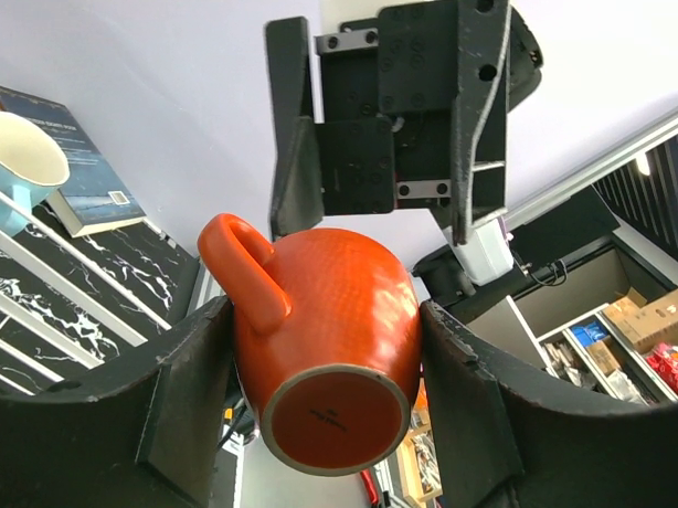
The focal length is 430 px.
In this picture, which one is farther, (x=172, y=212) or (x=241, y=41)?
(x=172, y=212)

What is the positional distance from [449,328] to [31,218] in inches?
13.22

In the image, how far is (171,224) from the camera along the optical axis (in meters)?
0.784

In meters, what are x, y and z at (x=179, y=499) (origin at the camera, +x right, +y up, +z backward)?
(-0.034, -0.052, -0.090)

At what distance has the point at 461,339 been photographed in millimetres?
107

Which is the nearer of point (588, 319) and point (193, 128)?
point (193, 128)

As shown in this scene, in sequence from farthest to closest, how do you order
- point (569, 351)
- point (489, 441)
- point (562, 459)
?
point (569, 351) → point (489, 441) → point (562, 459)

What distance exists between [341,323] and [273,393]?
0.024 meters

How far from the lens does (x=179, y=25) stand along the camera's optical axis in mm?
613

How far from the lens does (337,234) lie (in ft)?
0.449

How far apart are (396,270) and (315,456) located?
2.34 inches

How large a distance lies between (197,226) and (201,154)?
0.143 m

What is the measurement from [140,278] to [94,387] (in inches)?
22.92

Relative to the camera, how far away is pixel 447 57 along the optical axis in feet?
0.673

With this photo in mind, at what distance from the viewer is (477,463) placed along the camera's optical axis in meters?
0.089

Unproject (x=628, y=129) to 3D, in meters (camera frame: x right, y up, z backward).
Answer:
(0.532, 0.228, -0.786)

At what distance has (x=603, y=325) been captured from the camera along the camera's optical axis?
3868 millimetres

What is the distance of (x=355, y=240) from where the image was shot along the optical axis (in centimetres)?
13.6

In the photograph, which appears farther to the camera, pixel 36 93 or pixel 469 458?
pixel 36 93

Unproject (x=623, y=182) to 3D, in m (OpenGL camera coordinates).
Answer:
(2.799, 0.701, -4.219)

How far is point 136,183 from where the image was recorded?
0.732 meters

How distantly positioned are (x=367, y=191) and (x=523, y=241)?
860 mm

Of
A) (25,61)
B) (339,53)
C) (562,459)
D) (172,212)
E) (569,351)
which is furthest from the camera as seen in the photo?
(569,351)
